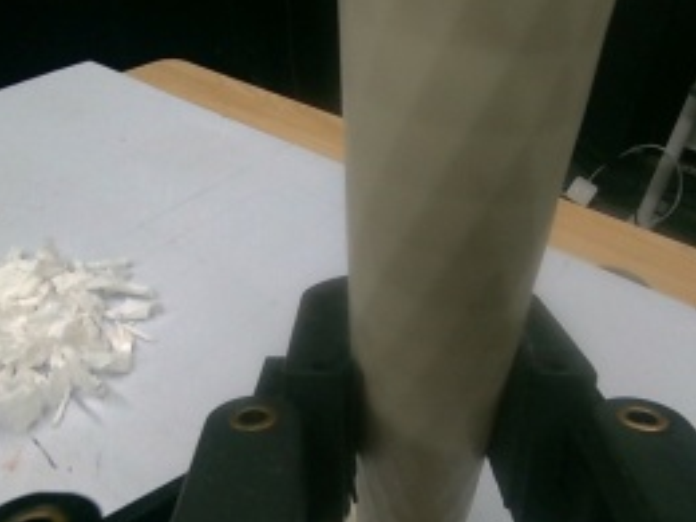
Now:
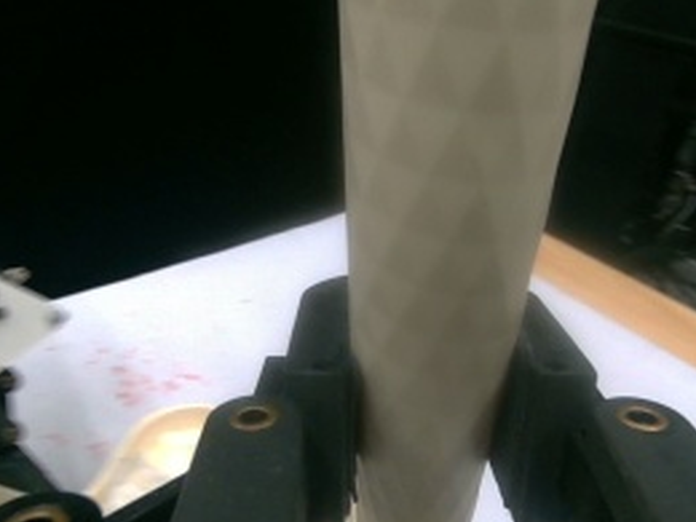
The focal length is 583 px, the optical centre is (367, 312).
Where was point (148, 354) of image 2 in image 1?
out of view
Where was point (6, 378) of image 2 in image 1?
out of view
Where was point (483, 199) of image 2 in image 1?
moved
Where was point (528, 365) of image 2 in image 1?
on the gripper
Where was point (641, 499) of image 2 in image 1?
on the gripper
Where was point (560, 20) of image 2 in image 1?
on the gripper
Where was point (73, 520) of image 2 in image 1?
on the gripper
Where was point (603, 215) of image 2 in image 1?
hidden
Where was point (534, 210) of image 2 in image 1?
on the gripper
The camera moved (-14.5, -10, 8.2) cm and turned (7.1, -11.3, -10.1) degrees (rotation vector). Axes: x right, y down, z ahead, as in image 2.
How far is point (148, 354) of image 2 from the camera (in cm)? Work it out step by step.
Match in image 1: out of view, so can't triangulate
Depth ≈ 36.5 cm
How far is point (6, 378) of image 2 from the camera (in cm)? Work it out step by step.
Match in image 1: out of view, so can't triangulate
Depth ≈ 25.6 cm
